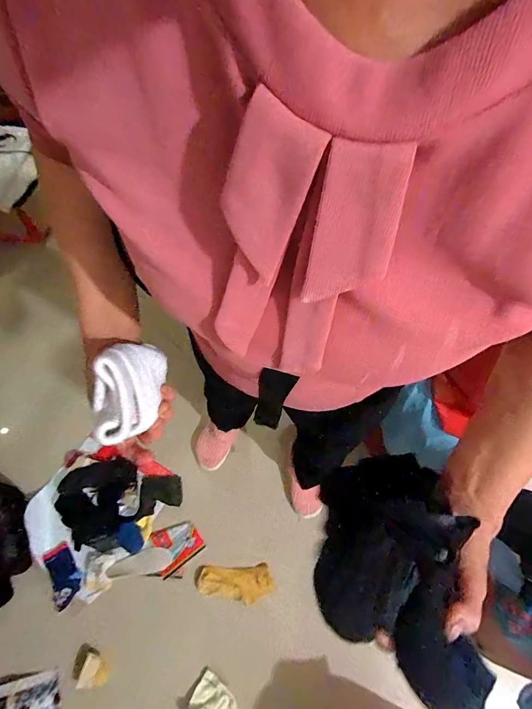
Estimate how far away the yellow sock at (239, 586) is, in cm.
99.2
